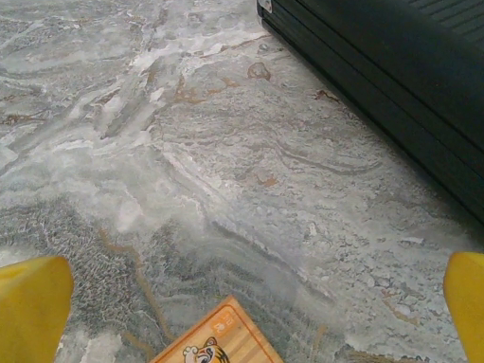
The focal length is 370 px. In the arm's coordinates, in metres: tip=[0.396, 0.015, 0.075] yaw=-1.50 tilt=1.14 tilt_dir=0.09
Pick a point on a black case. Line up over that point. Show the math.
Black case: at (417, 8)
Spot straight below the gripper: (260, 320)
Offset right in the image ≈ 0.063 m
Offset up in the image ≈ 0.095 m
Image right, in the arm's axes = (cos(yaw), sin(yaw)) = (cos(-1.50), sin(-1.50)) = (0.071, -0.997)
Image up, in the arm's axes = (-sin(yaw), cos(yaw)) = (0.997, 0.071)
Move = offset right × image right + offset up × image up = 0.063 × (0.071, -0.997) + 0.095 × (0.997, 0.071) = (0.099, -0.056) m
Target = tip + move = (0.396, 0.015) + (0.099, -0.056) = (0.495, -0.041) m
Distance to move = √(0.099² + (-0.056)²) = 0.114 m
Lined up to begin with (within 0.02 m)? 0.114 ≥ 0.02, so no
